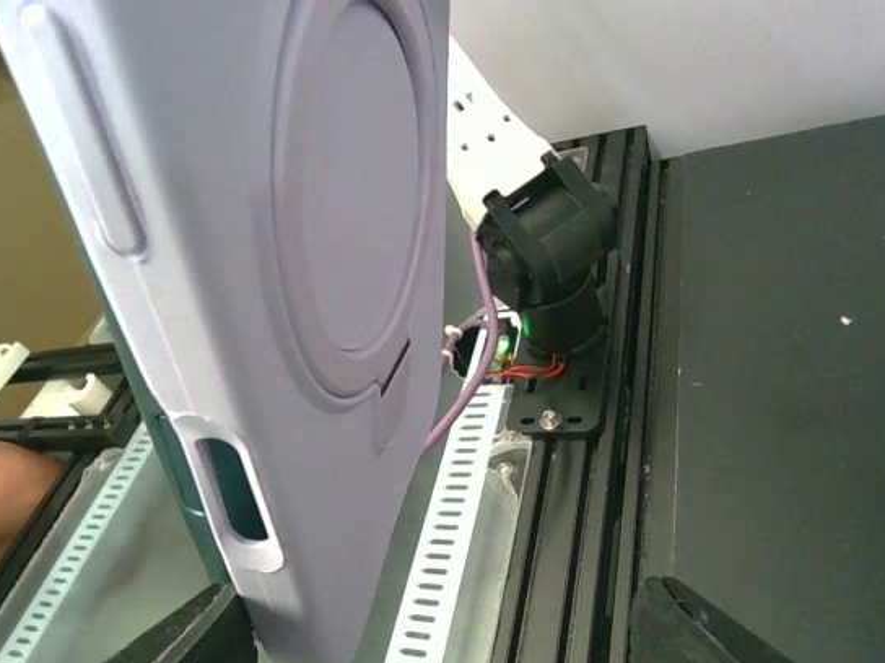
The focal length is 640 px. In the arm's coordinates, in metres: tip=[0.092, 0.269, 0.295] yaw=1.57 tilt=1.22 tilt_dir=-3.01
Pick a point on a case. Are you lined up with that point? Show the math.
Case: at (246, 150)
Where the gripper would land if it went straight down: (444, 613)
Offset right in the picture ≈ 0.006 m (measured parallel to the ground, though from here the point appears left of the landing spot)
Offset up in the picture ≈ 0.014 m
Picture right, in the arm's axes = (cos(yaw), sin(yaw)) = (cos(1.57), sin(1.57)) = (0.001, 1.000)
Picture up, in the arm's axes = (-sin(yaw), cos(yaw)) = (-1.000, 0.001)
Move = offset right × picture right + offset up × picture up = 0.006 × (0.001, 1.000) + 0.014 × (-1.000, 0.001) = (-0.014, 0.006) m
Target = tip + move = (0.092, 0.269) + (-0.014, 0.006) = (0.078, 0.275) m
Length of the move = √((-0.014)² + 0.006²) = 0.015 m
Lined up (within 0.02 m)? 0.015 < 0.02, so yes
